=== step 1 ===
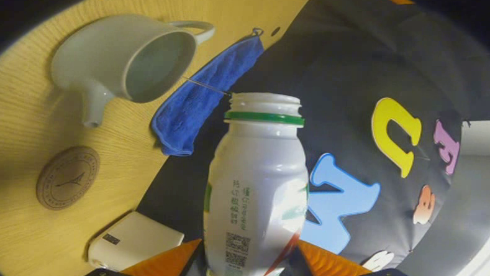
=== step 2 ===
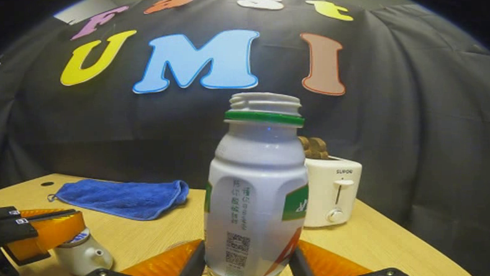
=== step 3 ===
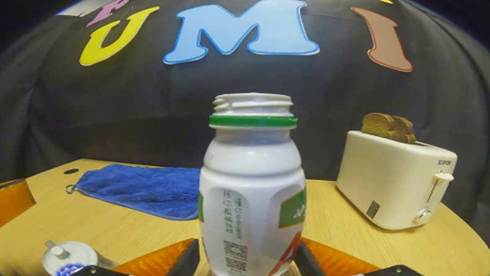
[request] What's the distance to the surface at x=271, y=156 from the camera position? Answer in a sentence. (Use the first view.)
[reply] The surface at x=271, y=156 appears at a camera distance of 0.088 m.
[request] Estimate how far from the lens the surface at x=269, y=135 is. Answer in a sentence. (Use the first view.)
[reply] The distance from the camera to the surface at x=269, y=135 is 0.091 m.
